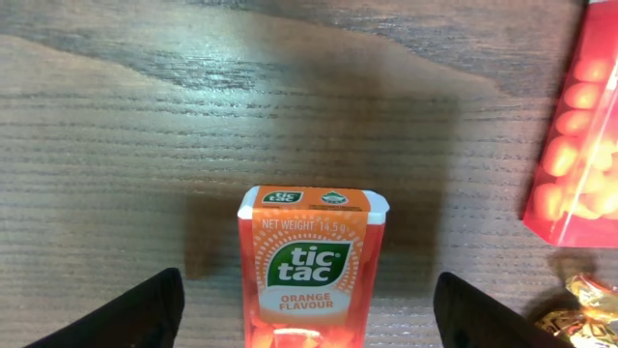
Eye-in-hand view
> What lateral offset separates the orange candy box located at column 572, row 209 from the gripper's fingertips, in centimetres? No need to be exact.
7 centimetres right
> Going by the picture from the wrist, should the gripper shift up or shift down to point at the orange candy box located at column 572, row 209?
up
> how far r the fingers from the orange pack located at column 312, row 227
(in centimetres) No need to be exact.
approx. 3 centimetres
